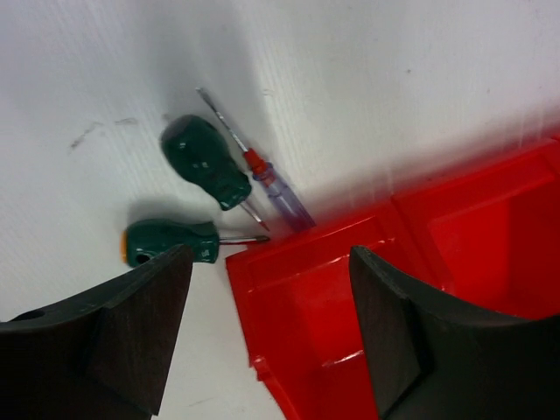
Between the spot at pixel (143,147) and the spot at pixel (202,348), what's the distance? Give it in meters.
0.182 m
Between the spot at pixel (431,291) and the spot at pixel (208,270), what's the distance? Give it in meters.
0.195 m
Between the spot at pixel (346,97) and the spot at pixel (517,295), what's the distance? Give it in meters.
0.244 m
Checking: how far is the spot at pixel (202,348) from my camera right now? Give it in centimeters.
29.7 cm
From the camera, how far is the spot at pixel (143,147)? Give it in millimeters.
207 mm
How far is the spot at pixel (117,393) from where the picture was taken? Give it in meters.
0.085 m
